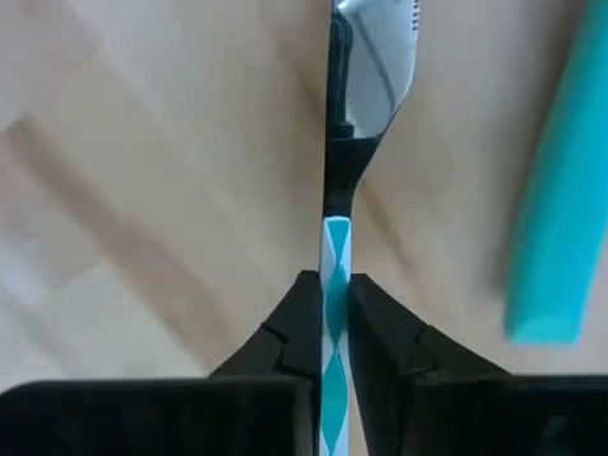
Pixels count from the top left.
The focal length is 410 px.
(1) How far away does the knife seen at [375, 46] sit from the point where this was shot?
a. 3.3 inches
b. 6.8 inches
c. 14.2 inches
Solution: a.
(2) Now find how far point [371, 34] is from the knife seen at [375, 46].
Solution: 0.1 inches
(3) distance from camera to point [37, 167]?
a. 1.7 inches
b. 2.8 inches
c. 1.0 inches
d. 4.8 inches
Solution: d.
(4) What's the as-the-crow-flies distance from point [37, 167] to point [378, 175]?
a. 3.9 inches
b. 1.8 inches
c. 0.8 inches
d. 0.4 inches
Solution: a.
(5) Given 6.1 inches, is point [446, 104] nearer the camera than that?
a. Yes
b. No
Solution: a.
(6) Relative to point [378, 175], how far back does point [151, 352] sit?
a. 1.6 inches
b. 2.8 inches
Solution: a.
(7) What's the depth of point [371, 34] in this frame?
a. 3.2 inches
b. 2.1 inches
Solution: a.
